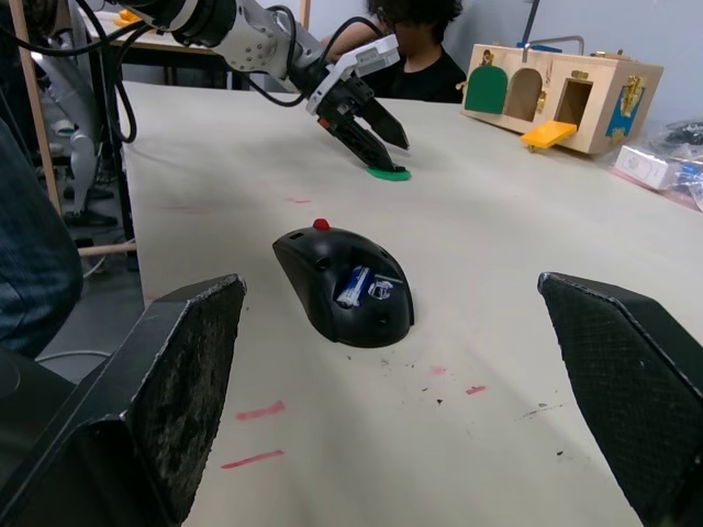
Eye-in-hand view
the surface at (494, 404) z distance from camera ... 19.3 cm.
the surface at (170, 216) distance from lens ... 31.9 cm.
the surface at (513, 96) observed depth ... 77.9 cm.
